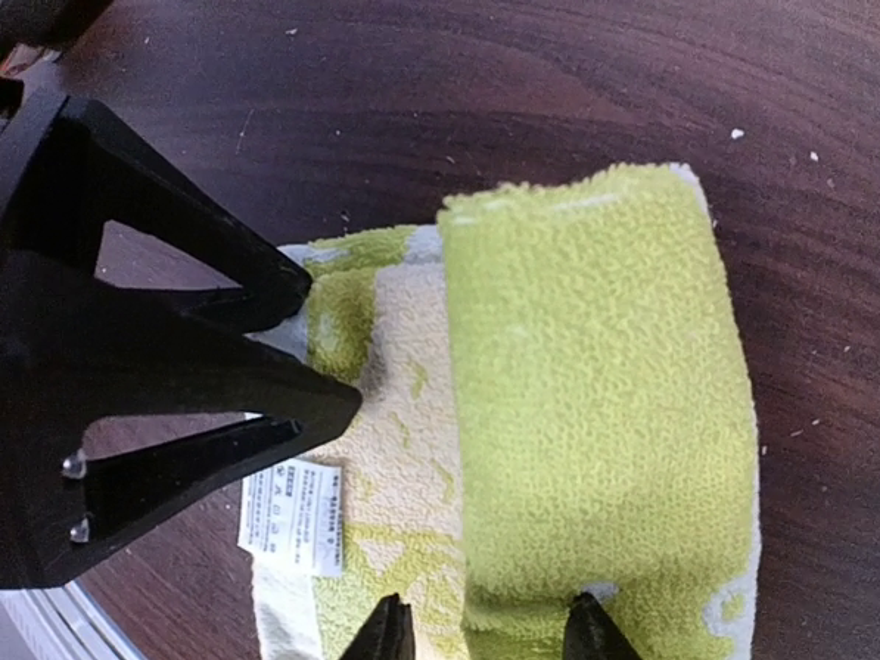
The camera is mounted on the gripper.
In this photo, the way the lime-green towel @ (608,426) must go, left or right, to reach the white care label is left.
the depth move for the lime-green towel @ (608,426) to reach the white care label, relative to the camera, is farther
